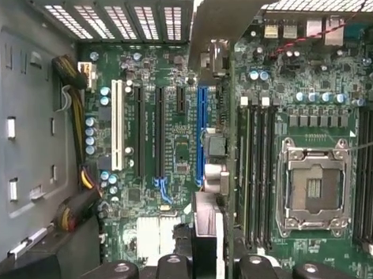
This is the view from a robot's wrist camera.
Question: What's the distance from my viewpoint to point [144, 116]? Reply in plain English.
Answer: Estimated at 30.8 cm.

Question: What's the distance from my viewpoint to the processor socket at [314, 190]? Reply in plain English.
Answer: Estimated at 31.4 cm.

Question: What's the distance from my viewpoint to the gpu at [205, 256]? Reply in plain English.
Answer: Estimated at 12.0 cm.

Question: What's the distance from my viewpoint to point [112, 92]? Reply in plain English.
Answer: Estimated at 29.3 cm.

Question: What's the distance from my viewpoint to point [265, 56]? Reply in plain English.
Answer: Estimated at 30.7 cm.

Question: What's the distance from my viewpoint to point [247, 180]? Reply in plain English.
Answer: Estimated at 30.9 cm.

